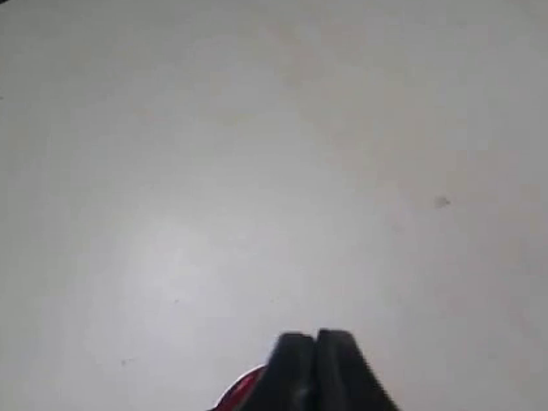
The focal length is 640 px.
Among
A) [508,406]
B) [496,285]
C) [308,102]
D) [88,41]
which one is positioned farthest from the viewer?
[88,41]

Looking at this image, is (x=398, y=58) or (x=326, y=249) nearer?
(x=326, y=249)

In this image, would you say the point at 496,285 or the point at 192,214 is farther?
the point at 192,214

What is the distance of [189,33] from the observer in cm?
52.4

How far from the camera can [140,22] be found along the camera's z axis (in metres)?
0.55

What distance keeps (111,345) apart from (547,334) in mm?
239

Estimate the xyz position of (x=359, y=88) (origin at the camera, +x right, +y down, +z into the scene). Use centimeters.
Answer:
(6.0, -8.3, 45.2)

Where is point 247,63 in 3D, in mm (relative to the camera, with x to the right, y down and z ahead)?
(-20, -108, 490)

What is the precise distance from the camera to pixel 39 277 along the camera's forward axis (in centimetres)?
41.3

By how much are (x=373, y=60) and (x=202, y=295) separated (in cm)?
21.2

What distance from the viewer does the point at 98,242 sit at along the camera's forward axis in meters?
0.42

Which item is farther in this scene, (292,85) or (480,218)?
(292,85)

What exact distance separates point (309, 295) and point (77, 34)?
1.065 ft

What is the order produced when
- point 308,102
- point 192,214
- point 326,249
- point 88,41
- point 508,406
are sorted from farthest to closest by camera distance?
point 88,41, point 308,102, point 192,214, point 326,249, point 508,406

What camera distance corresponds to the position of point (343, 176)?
0.41 m

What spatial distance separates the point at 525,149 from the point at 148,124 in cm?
26.1

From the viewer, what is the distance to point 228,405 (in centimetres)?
26.0

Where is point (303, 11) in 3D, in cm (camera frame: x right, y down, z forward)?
(2.4, -15.5, 51.2)

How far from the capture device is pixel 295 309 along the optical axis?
363 millimetres

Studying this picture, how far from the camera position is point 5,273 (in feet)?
1.38

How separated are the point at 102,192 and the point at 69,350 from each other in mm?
113

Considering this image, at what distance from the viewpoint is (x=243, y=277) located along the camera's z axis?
15.05 inches

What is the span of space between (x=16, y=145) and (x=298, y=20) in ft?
0.76
